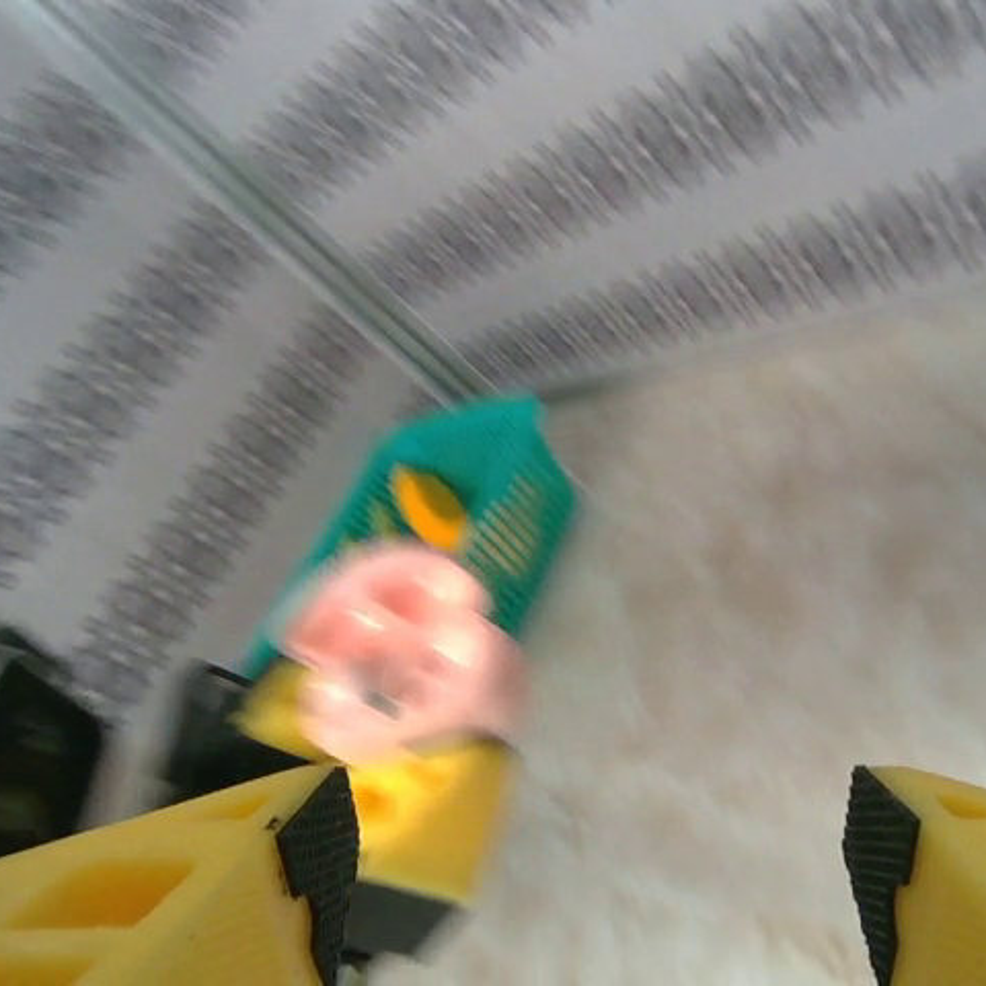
**Question:** Measured only along the gripper's pointing direction, how far away from the fingertips is the case seen at (403,658)?
A: 2in B: 1in C: 5in D: 3in
**Answer:** D

**Question:** Side of the case seen at (403,658) with respect to the end effector: left or right?
A: right B: left
**Answer:** B

